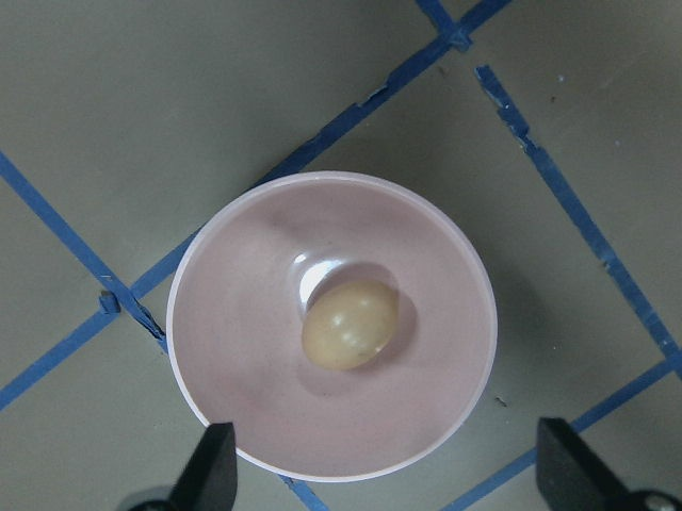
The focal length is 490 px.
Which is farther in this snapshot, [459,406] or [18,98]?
[18,98]

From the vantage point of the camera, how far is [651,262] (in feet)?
0.94

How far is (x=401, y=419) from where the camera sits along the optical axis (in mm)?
256

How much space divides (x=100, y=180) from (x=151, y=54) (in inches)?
2.92

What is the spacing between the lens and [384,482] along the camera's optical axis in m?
0.32

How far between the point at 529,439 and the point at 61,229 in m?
0.31

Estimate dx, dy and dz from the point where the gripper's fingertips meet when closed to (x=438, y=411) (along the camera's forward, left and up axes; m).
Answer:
(0.086, -0.034, -0.020)

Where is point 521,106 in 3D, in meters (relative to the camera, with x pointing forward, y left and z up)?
(0.268, -0.096, 0.081)

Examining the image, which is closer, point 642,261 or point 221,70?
point 221,70

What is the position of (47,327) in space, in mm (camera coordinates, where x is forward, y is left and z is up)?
(292, 177, -43)

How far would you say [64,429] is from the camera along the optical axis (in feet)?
1.00

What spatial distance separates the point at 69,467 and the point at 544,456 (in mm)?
299

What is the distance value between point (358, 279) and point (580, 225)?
0.430ft

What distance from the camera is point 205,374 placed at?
0.24 m

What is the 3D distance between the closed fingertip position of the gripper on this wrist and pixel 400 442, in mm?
94

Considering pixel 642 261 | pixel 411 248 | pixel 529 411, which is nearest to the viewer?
pixel 411 248

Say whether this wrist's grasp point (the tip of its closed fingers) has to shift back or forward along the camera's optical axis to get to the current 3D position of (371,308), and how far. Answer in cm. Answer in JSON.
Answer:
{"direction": "forward", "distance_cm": 9.2}

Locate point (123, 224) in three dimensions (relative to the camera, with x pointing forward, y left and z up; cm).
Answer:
(28.0, 12.6, 1.7)

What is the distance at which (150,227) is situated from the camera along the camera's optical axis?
0.28 metres

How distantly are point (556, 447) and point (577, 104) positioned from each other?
203mm

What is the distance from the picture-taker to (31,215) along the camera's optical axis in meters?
0.28

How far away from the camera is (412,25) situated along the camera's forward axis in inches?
10.19

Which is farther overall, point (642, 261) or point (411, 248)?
point (642, 261)

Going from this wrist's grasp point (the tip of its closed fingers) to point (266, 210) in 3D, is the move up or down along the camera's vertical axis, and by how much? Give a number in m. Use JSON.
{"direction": "up", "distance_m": 0.080}

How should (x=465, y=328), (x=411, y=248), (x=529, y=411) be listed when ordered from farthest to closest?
(x=529, y=411) → (x=411, y=248) → (x=465, y=328)

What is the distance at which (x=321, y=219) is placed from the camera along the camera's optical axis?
0.26 meters

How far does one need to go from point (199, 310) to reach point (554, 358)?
21.0cm
